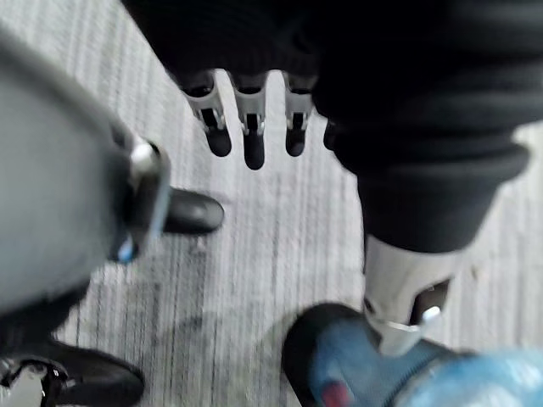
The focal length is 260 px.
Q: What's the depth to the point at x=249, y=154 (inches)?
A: 6.9 in
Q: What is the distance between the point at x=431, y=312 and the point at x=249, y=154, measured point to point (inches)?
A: 5.5 in
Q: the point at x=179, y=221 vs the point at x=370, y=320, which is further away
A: the point at x=179, y=221
